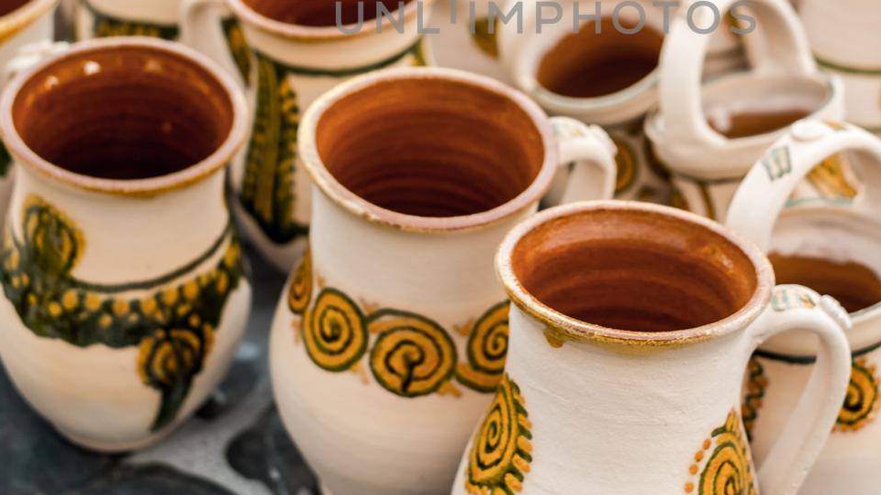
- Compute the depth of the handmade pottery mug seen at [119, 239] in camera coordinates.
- 78.8 cm
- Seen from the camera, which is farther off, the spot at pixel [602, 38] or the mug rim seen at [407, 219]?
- the spot at pixel [602, 38]
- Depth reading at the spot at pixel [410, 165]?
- 81.5 cm
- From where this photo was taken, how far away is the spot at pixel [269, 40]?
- 83.5 cm
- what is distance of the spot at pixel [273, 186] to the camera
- 87.0 cm
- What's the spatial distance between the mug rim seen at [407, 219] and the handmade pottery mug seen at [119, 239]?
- 10.4 cm
